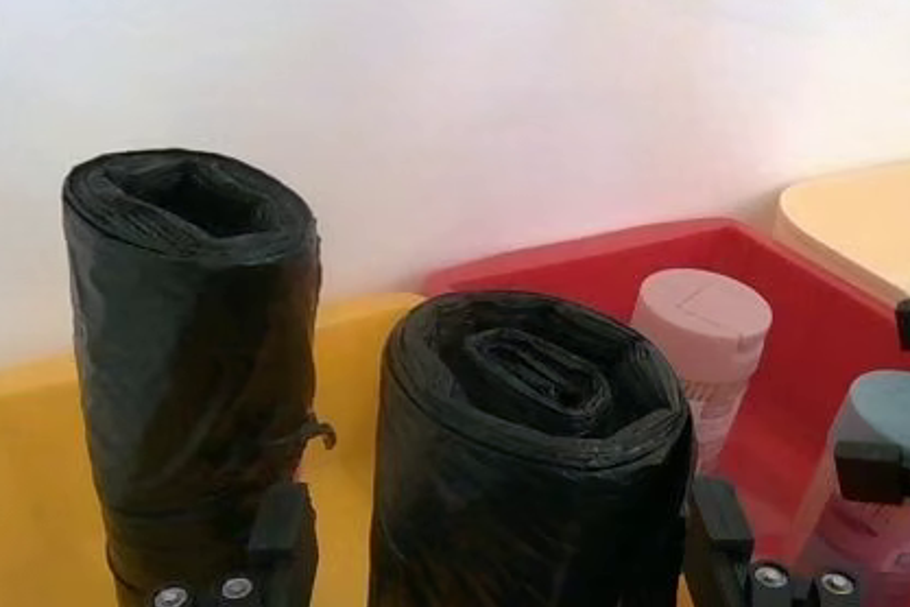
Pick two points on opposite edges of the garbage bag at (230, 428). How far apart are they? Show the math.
Physical size ≈ 4.8 cm
Endpoints: (87, 441), (313, 422)
Size in the image = √((313 - 87)² + (441 - 422)²) = 227 px
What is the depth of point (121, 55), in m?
0.243
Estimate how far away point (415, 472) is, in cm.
14.3
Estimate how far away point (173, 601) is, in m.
0.149
